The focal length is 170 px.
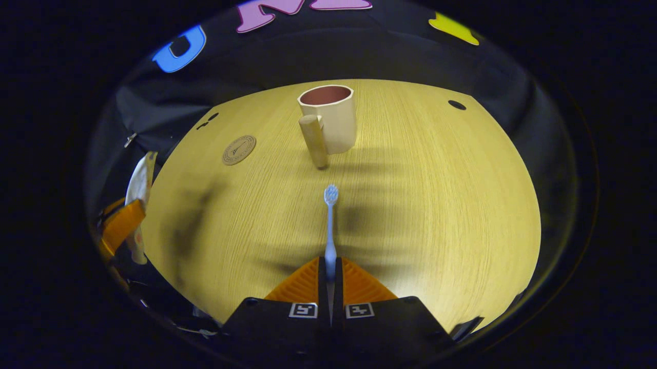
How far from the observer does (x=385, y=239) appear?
181 mm

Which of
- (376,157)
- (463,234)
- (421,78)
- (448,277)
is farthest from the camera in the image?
(421,78)

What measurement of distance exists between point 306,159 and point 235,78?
55.3cm

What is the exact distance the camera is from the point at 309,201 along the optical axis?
226 mm

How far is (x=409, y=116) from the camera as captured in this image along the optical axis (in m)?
0.288

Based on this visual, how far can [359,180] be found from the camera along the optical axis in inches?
9.04

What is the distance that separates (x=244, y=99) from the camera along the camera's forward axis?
517mm

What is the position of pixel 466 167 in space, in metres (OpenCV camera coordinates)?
(0.234, -0.041, 0.205)

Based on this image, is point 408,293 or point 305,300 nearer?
point 305,300

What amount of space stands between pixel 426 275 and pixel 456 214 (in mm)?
101

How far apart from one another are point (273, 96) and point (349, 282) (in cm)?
60.2

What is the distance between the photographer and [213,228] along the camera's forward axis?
9.06 inches

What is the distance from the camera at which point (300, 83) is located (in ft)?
1.564

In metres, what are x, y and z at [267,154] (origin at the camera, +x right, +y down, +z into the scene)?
(-0.118, -0.075, 0.295)

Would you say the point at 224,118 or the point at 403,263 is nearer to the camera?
the point at 403,263

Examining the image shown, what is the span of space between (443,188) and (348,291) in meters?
0.205

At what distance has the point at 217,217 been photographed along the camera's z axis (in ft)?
0.788

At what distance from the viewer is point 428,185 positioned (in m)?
0.205

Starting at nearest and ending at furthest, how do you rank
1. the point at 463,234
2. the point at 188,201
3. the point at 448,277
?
the point at 448,277 < the point at 463,234 < the point at 188,201

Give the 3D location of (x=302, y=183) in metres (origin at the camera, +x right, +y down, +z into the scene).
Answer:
(-0.039, -0.009, 0.244)

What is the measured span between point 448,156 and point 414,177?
9.2 cm

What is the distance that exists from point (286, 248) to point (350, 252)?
8.2 centimetres

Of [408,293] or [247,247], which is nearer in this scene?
[408,293]
